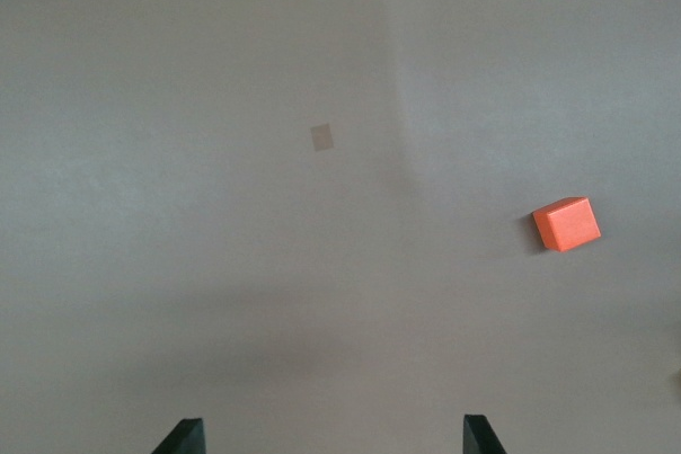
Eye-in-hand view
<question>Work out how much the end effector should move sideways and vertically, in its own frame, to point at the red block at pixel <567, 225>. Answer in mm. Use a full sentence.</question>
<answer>To center the red block at pixel <567, 225> on the tool axis, the gripper moves 242 millimeters to the right and 71 millimeters up.</answer>
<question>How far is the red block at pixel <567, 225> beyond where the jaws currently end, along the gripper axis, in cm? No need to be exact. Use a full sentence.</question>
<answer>The approach-axis offset between the TCP and the red block at pixel <567, 225> is 34 centimeters.</answer>
